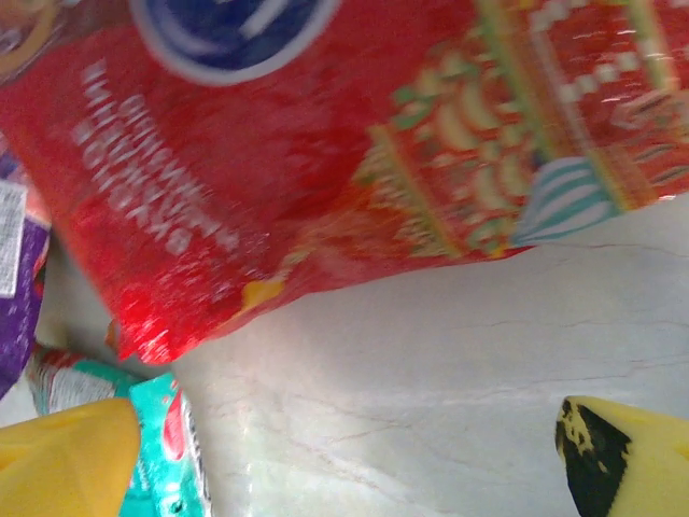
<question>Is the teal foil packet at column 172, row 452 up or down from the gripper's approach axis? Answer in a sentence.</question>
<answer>In the gripper's frame, pointing straight at the teal foil packet at column 172, row 452 requires the gripper to move down.</answer>
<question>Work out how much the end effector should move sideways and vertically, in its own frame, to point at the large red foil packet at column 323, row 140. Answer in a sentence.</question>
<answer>In the gripper's frame, pointing the fingers straight at the large red foil packet at column 323, row 140 calls for a shift of 0.2 inches to the left and 2.1 inches up.</answer>
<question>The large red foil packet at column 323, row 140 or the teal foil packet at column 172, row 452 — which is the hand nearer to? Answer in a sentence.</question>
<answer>Relative to the fingertips, the closer of the large red foil packet at column 323, row 140 and the teal foil packet at column 172, row 452 is the large red foil packet.</answer>
